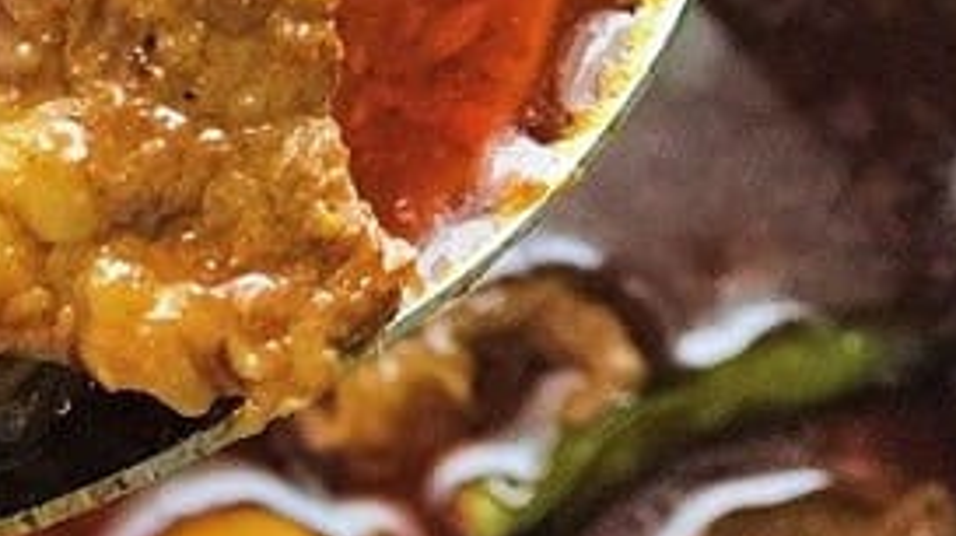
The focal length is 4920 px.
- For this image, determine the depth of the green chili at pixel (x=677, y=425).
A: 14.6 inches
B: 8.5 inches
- A: 14.6 inches
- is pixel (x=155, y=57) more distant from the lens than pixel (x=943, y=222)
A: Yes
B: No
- B: No
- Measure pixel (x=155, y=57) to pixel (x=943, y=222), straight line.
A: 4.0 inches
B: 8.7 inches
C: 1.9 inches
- A: 4.0 inches
